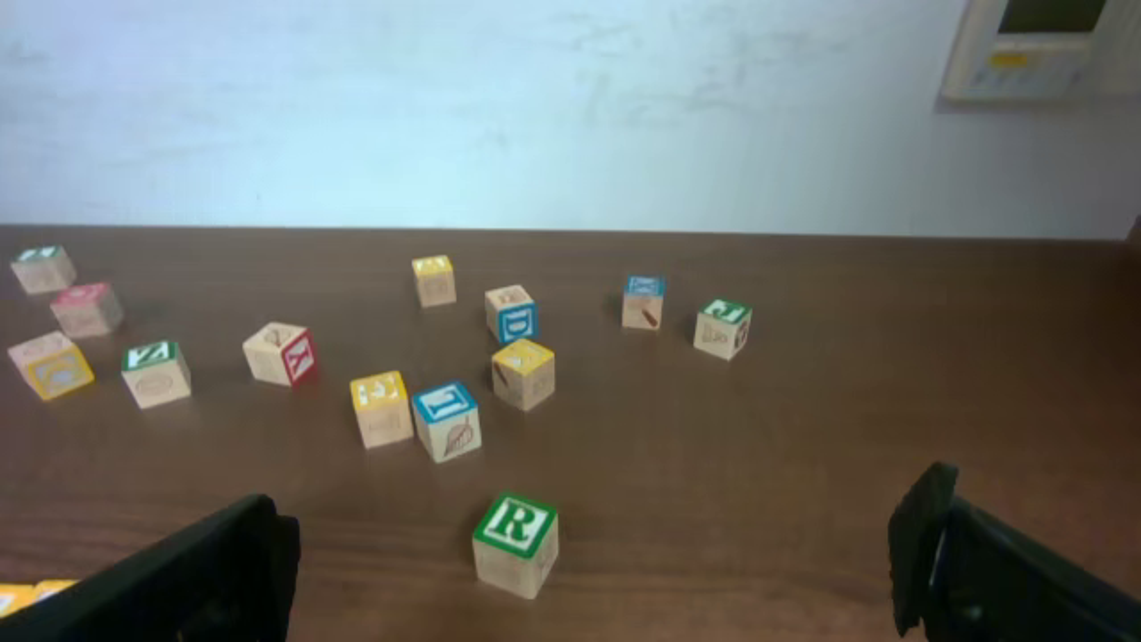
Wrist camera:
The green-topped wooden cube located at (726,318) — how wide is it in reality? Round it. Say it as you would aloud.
Four centimetres
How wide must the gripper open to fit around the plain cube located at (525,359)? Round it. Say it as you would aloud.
Four centimetres
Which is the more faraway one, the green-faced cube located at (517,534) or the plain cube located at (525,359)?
The plain cube
